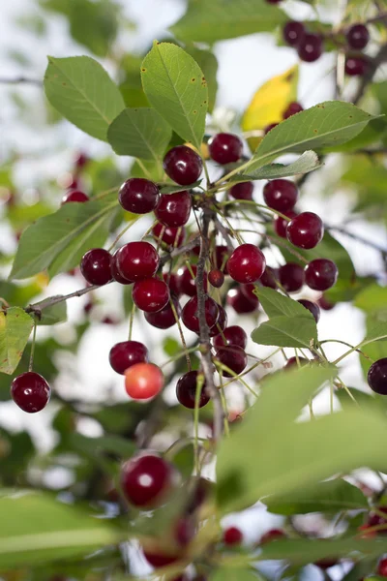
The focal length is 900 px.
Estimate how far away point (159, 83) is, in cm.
41.0
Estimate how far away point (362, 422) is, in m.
0.258
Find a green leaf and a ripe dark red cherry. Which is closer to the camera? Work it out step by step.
Green leaf: at (176, 90), depth ≈ 40.9 cm
Ripe dark red cherry: at (146, 480), depth ≈ 30.2 cm
Depths: 30.2 < 40.9
Closer to the camera: ripe dark red cherry
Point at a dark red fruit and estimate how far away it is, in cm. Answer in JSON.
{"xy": [136, 260], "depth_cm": 39.0}
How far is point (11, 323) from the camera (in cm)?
39.2
